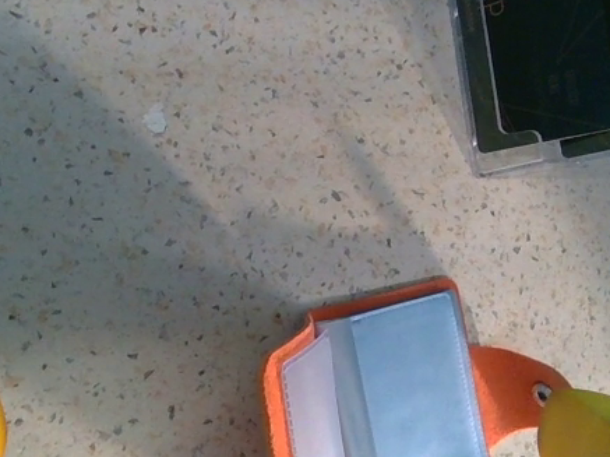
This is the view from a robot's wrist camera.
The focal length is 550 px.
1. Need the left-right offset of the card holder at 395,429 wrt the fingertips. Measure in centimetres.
right 4.5 centimetres
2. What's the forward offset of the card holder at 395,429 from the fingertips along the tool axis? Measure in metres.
0.071 metres
